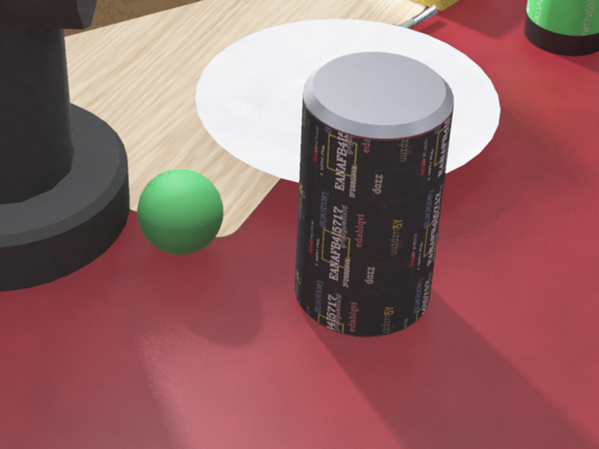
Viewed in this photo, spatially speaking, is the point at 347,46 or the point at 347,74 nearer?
the point at 347,74

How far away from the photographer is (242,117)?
772 millimetres

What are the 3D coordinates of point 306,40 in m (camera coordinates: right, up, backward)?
(0.004, 0.111, -0.833)

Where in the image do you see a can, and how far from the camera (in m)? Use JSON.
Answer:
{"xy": [371, 191], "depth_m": 0.594}

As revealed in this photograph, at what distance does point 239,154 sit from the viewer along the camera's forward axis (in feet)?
2.40

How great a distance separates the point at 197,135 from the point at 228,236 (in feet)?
0.29

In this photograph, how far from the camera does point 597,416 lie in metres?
0.62

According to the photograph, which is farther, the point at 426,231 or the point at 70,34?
the point at 70,34

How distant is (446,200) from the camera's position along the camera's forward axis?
73.8cm

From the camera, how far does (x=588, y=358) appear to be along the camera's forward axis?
64.7cm

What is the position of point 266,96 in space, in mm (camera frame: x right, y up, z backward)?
(-19, 74, -800)

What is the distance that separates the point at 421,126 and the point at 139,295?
0.17 metres

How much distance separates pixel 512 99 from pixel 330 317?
23.4 centimetres

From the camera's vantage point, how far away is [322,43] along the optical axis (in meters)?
0.83

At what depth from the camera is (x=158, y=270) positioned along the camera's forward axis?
0.69 metres

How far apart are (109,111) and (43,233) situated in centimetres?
15.5

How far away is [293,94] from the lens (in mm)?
803

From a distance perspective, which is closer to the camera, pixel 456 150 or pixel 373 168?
pixel 373 168
